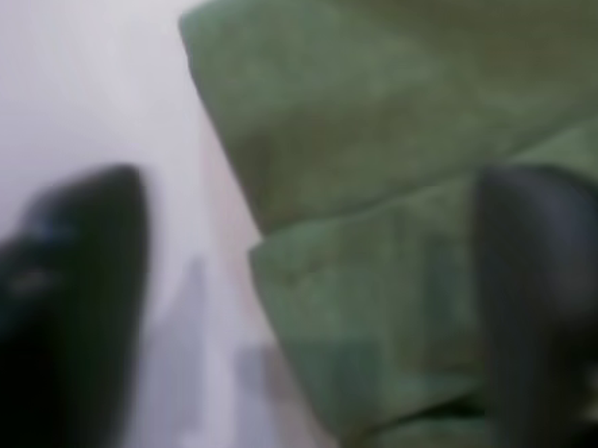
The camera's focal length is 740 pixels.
Q1. Is the spot at (77,149) in excess of 40 cm from the lens? Write 1 for yes and 0 for no.
A1. 0

Q2. what's the real distance the spot at (263,273) to the spot at (47,37)
Reply in plain English.
A2. Roughly 8.8 cm in a straight line.

Q3. Give me the range from the camera to the spot at (266,197). Reply in plain English.
A3. It's 16.0 cm away.

Q4. Give me the range from the camera to the spot at (263,273). Reply in plain English.
A4. Depth: 16.7 cm.

Q5. Along the viewing direction, how far away is the spot at (304,267)? Reply in plain English.
A5. It's about 15.7 cm away.

Q6. Would you say the spot at (47,37) lies more than 10 cm from where the camera is? Write 1 for yes and 0 for no.
A6. 1

